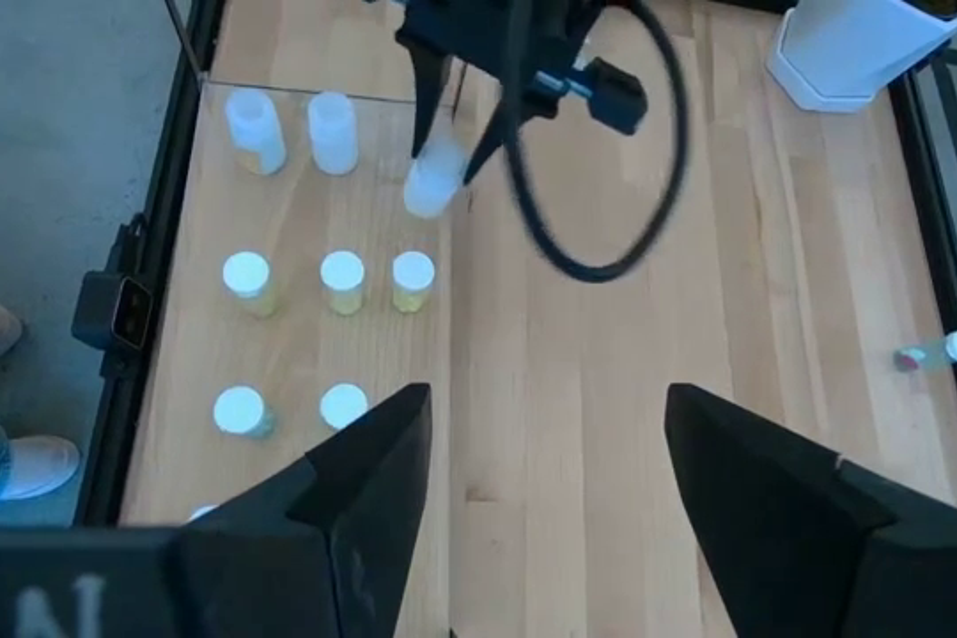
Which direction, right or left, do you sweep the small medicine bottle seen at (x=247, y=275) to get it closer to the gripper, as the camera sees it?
right
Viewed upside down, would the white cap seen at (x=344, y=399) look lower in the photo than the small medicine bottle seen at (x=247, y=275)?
no
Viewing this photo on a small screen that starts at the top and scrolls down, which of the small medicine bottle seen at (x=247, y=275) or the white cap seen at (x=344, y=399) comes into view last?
the white cap
